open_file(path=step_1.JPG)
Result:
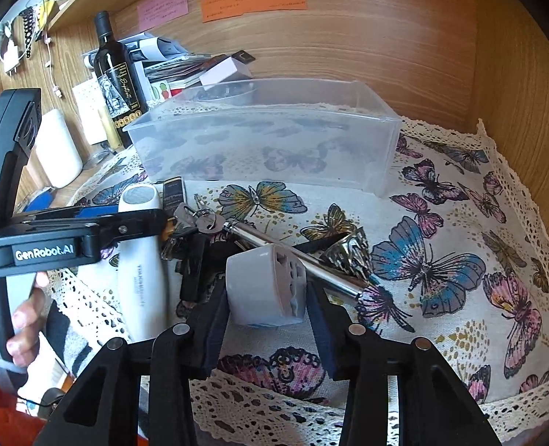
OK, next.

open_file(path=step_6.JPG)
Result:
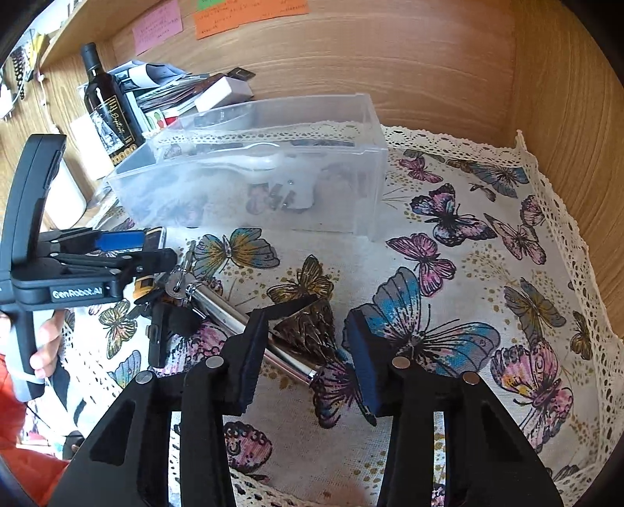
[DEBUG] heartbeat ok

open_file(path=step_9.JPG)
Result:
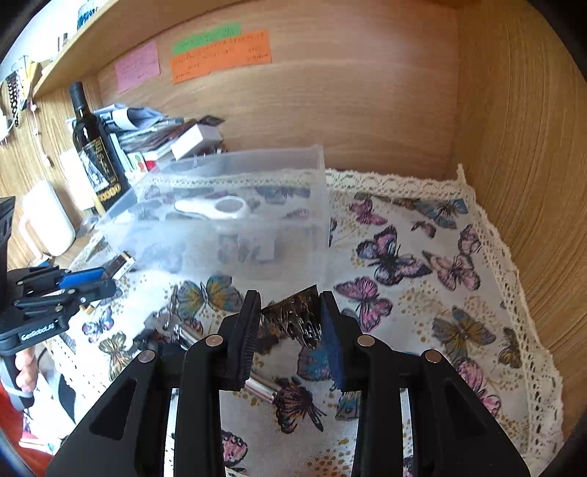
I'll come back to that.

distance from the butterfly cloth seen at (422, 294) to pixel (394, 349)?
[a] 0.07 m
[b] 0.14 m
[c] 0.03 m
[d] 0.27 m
[a] 0.07 m

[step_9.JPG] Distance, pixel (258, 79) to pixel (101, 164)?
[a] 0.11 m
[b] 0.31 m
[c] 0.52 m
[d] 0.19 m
[b] 0.31 m

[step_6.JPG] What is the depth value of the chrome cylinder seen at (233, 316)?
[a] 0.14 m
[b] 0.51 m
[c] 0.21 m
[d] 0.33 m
[a] 0.14 m

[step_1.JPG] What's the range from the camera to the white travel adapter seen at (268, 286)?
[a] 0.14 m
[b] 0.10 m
[b] 0.10 m

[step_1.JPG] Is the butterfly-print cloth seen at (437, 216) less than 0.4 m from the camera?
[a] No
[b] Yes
[b] Yes

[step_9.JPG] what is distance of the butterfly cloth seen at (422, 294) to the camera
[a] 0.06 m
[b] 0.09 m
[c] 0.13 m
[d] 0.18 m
[d] 0.18 m

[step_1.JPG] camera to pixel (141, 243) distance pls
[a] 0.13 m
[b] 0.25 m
[a] 0.13 m

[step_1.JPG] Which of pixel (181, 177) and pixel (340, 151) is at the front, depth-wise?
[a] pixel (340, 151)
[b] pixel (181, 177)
[a] pixel (340, 151)

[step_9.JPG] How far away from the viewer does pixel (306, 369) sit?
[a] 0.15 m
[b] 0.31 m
[a] 0.15 m

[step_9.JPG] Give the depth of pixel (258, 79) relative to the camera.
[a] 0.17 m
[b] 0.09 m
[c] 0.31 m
[c] 0.31 m

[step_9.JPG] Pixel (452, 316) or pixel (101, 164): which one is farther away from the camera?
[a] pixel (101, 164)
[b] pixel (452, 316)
[a] pixel (101, 164)

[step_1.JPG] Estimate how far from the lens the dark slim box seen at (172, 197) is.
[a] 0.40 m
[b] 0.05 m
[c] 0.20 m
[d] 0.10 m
[c] 0.20 m

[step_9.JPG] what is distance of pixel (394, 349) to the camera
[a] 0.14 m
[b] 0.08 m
[a] 0.14 m

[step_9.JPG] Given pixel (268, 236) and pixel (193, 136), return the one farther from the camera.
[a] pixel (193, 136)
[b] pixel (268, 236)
[a] pixel (193, 136)

